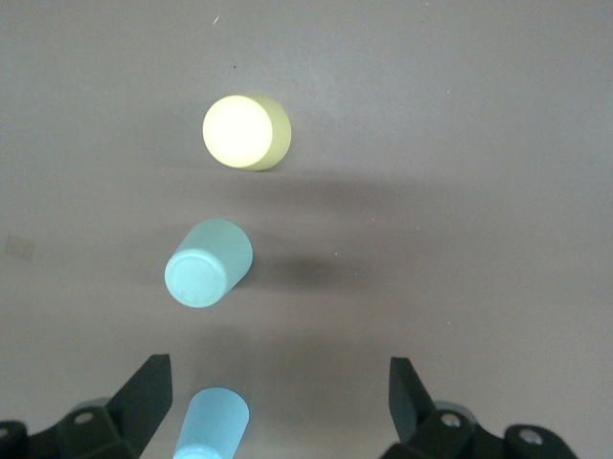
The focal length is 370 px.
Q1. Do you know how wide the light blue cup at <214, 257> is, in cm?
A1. Around 6.3 centimetres.

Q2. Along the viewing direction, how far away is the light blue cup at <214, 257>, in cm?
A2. Around 32.3 centimetres.

